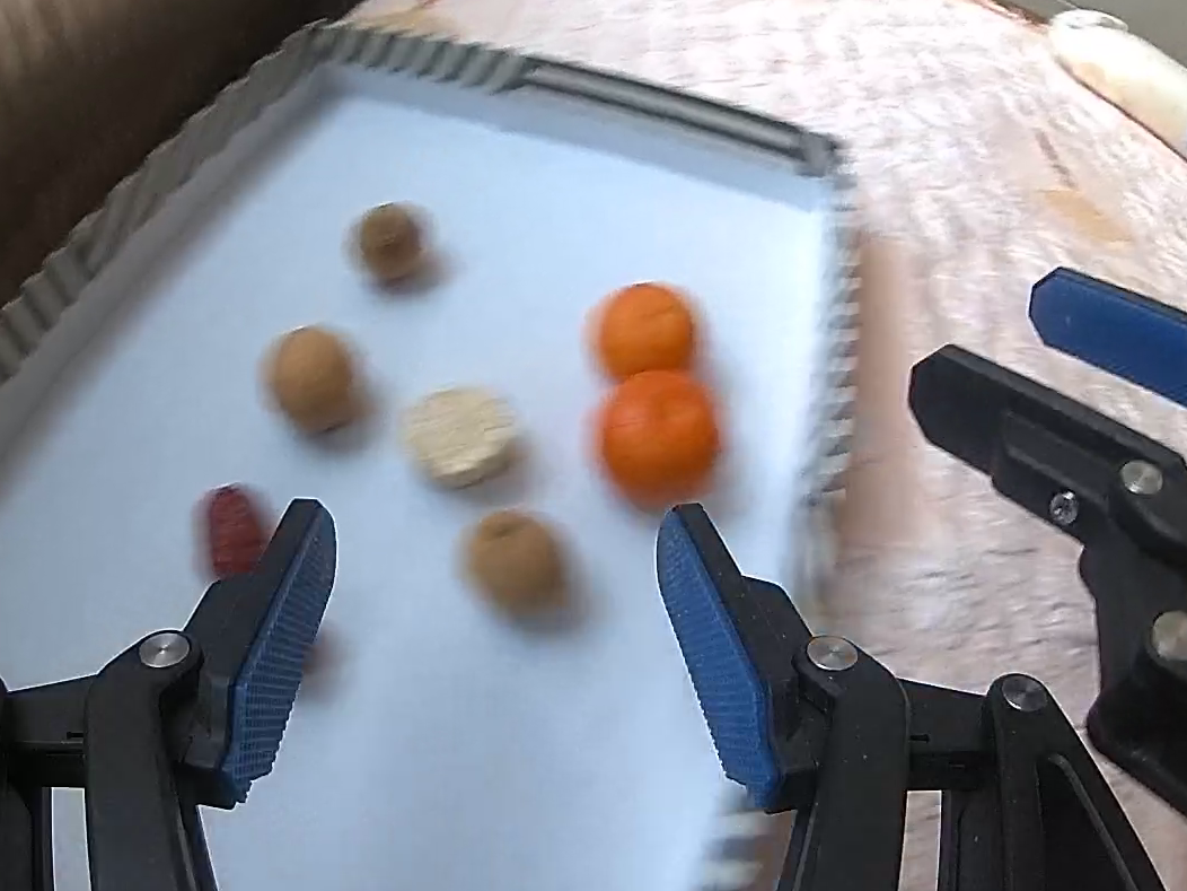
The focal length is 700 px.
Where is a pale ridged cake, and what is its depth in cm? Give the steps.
Position in the image: (458, 435)
Opposite edges: (410, 455), (514, 416)
Size in pixels = sqrt((514 - 410)^2 + (455 - 416)^2) = 111 px
Real size: about 2.7 cm
Distance = focal length * real size / size in pixels = 700 * 2.7 / 111 = 17.0 cm
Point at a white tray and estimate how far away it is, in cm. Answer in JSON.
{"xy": [458, 147], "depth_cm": 26.7}
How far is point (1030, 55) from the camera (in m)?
0.395
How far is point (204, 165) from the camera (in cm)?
23.4
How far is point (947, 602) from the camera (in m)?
0.154
